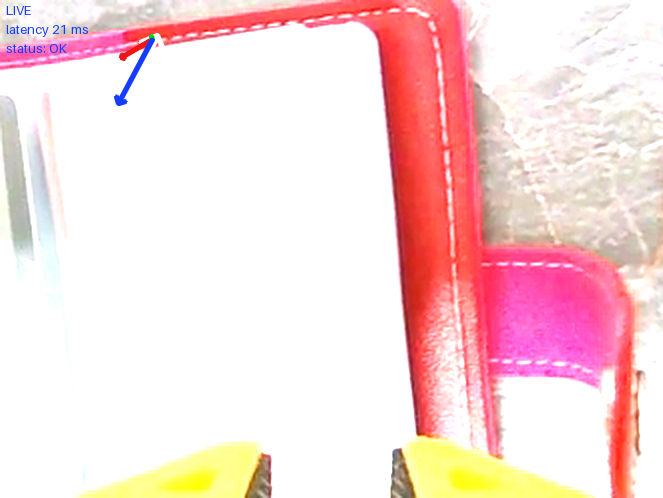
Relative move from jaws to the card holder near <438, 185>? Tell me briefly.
It needs 0.017 m right, 0.017 m up and 0.043 m forward.
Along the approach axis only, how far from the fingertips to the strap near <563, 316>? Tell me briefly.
About 0.034 m along the axis.
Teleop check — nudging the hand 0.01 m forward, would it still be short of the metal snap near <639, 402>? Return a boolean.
True
